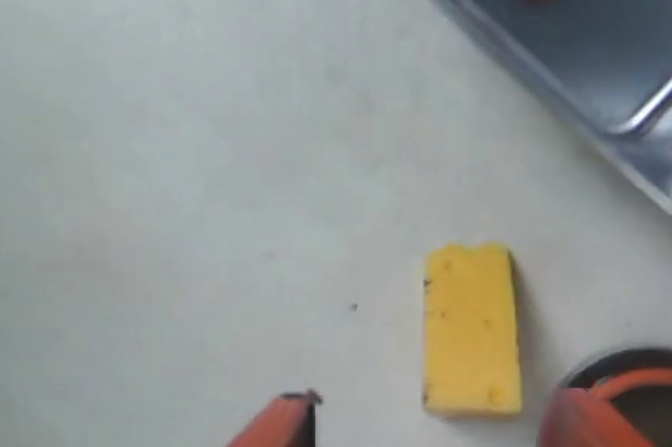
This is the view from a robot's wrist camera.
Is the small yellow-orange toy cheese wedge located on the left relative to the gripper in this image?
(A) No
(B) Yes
A
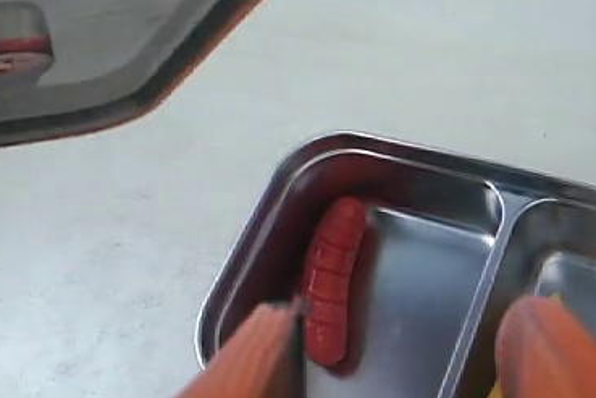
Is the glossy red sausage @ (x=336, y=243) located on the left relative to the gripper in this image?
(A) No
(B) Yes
B
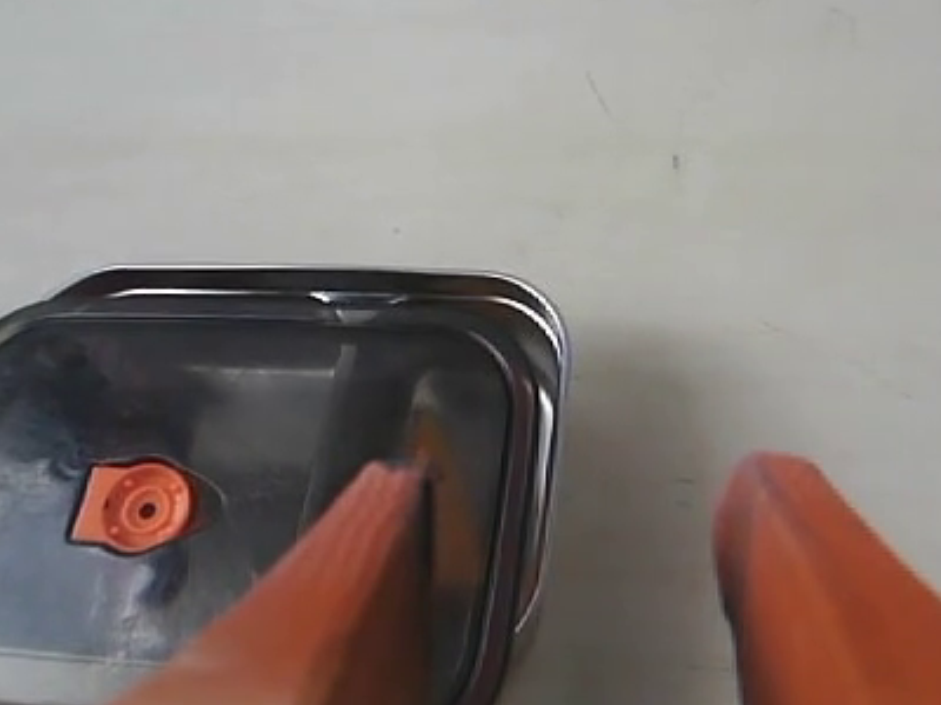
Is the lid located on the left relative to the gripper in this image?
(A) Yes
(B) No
A
